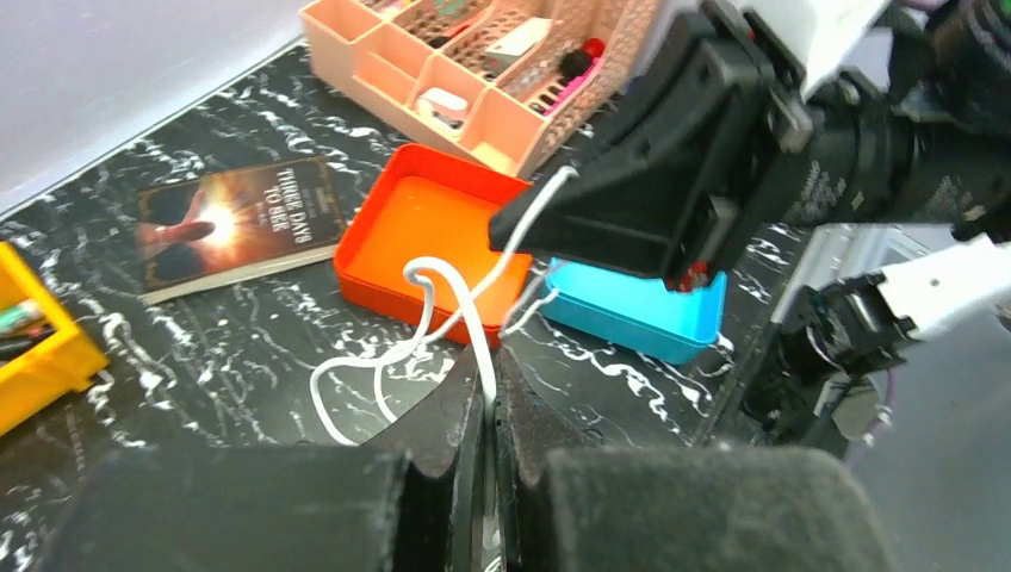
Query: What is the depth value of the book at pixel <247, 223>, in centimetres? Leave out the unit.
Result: 55
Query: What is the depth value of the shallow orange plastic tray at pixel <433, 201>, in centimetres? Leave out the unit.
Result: 61
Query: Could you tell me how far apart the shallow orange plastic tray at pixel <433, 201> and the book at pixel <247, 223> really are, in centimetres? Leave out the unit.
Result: 21
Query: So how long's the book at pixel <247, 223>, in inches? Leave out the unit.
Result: 8
